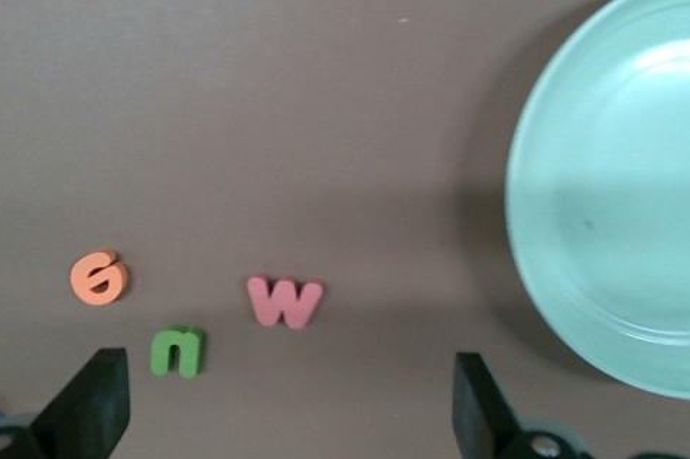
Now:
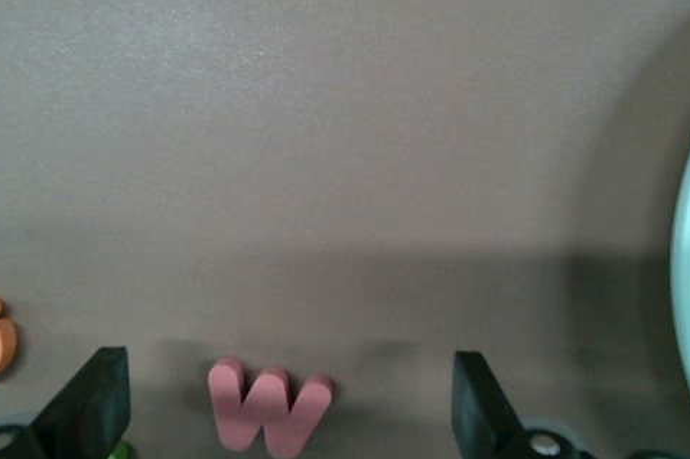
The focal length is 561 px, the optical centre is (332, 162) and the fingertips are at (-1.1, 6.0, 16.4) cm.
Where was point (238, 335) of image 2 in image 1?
[263, 259]
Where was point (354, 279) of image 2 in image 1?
[331, 219]
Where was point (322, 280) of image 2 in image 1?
[311, 222]
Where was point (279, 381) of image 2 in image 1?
[290, 284]
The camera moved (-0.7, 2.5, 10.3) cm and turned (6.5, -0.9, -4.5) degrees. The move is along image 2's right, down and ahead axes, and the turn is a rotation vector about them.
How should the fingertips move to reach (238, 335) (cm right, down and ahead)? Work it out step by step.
Same point in image 1: (263, 259)
Lens distortion: small
Corrected for the turn = (263, 259) rotated by (-6.5, 0.9, 4.5) degrees = (260, 320)
Shift in x = 260 - 238 = 22 px
Pixels from centre = 260 - 332 = -72 px
Depth = (focal length * move right - pixels from centre * move ahead) / shift = (561 * (-0.7) - (-72) * 10.3) / 22 = (-392.7 - (-741.6)) / 22 = 348.9 / 22 = 15.9 cm
Right of the camera = (x - centre x) * depth / focal length = (238 - 332) * 15.9 / 561 = -2.7 cm
Down from the camera = (y - centre y) * depth / focal length = (335 - 162) * 15.9 / 561 = 4.9 cm
Offset = (right, down, depth) - fingertips = (-2.7, 4.9, 15.9) - (-1.1, 6.0, 16.4) = (-1.6, -1.1, -0.5) cm
Between the fingers? maybe
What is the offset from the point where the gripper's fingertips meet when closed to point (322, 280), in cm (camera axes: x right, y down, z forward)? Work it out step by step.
Same point in image 1: (311, 222)
Lens distortion: small, but there's too little parallax to triangulate reliably
Depth: about 16.7 cm
Right of the camera = (x - centre x) * depth / focal length = (322 - 332) * 16.7 / 561 = -0.3 cm
Down from the camera = (y - centre y) * depth / focal length = (280 - 162) * 16.7 / 561 = 3.5 cm
Offset = (right, down, depth) - fingertips = (-0.3, 3.5, 16.7) - (-1.1, 6.0, 16.4) = (0.8, -2.5, 0.3) cm
Between the fingers? no
